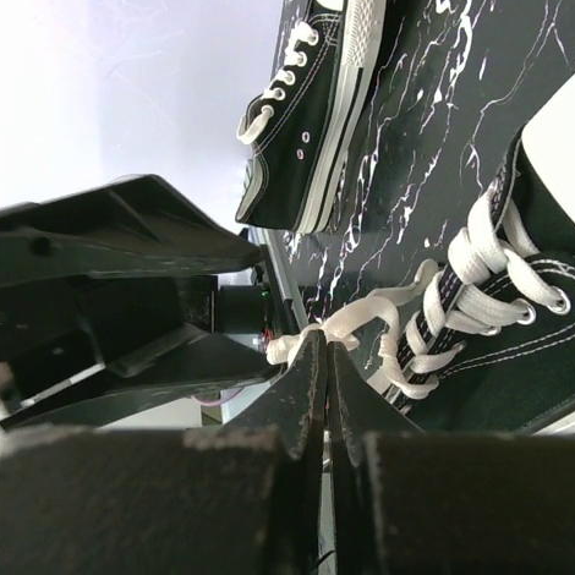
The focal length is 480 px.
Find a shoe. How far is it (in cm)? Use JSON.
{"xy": [299, 125], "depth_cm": 37.4}
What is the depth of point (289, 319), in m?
0.550
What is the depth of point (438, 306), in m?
0.164
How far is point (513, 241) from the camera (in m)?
0.153
